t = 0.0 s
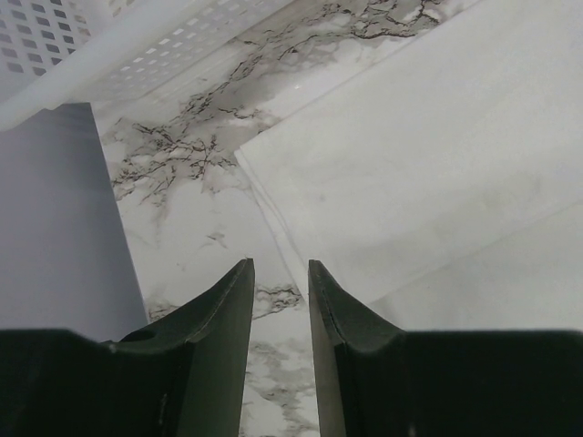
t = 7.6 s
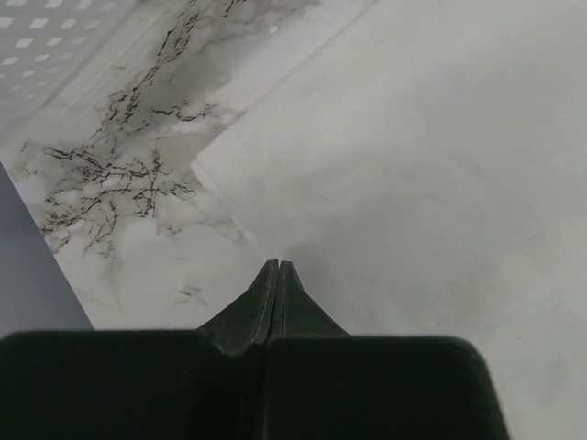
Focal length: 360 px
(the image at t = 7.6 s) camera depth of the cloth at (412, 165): 5.4 in
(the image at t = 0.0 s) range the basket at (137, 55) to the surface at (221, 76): 4.0 in
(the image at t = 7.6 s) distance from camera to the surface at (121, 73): 6.8 in
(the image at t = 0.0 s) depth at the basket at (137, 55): 6.4 in
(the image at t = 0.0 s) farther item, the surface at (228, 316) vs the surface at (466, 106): The surface at (466, 106)
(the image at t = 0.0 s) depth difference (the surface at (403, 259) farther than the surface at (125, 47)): 2.5 in
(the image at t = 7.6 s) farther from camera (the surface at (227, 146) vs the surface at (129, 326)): The surface at (129, 326)
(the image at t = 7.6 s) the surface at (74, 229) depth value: 8.3 in
